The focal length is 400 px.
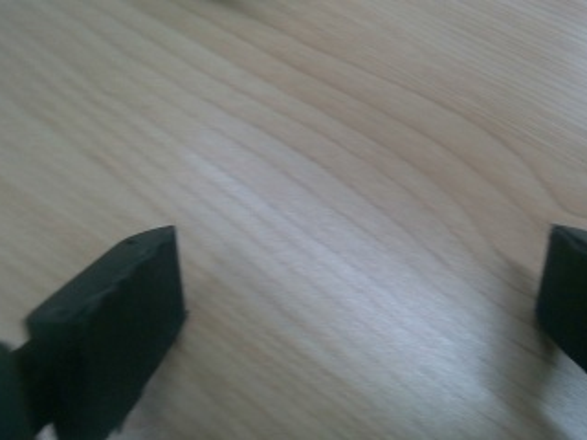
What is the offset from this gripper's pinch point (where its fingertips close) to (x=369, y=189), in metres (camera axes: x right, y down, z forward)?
(0.004, -0.015, 0.002)

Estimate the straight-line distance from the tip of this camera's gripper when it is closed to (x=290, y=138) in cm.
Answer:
3.8

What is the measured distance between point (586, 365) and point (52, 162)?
0.145m

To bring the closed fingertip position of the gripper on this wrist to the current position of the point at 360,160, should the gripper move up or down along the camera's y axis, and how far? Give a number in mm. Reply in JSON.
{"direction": "up", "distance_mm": 24}

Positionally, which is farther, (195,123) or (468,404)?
(195,123)

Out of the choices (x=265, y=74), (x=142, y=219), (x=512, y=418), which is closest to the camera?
(x=512, y=418)

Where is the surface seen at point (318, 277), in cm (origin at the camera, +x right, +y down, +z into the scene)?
(0.7, 1.5, 10.3)

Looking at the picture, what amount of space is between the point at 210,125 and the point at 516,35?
11.2 cm

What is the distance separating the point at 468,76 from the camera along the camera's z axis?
129 millimetres

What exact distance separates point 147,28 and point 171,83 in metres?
0.030

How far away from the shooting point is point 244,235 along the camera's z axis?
0.110m

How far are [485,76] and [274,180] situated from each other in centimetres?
8.0

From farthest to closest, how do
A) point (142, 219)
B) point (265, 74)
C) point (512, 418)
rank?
point (265, 74) → point (142, 219) → point (512, 418)

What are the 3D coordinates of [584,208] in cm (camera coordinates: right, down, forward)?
(8.2, -0.3, 10.5)

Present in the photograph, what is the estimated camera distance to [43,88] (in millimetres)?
139

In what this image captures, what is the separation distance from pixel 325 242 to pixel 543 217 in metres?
0.061

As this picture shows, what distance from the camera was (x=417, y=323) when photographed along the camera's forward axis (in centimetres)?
9.6

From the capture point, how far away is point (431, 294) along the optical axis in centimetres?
9.9

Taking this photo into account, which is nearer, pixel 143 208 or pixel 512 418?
pixel 512 418

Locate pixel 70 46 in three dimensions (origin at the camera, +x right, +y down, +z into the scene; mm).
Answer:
(-79, -62, 147)

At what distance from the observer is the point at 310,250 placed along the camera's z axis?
0.349ft

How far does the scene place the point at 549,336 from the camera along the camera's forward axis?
9.1 cm

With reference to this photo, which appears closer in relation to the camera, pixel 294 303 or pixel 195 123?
pixel 294 303

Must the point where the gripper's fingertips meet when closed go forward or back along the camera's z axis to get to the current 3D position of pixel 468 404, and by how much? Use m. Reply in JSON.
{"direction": "back", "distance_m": 0.024}

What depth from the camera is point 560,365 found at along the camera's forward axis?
8.9cm

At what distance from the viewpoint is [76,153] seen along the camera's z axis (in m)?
0.126

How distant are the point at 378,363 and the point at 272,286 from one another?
0.105ft
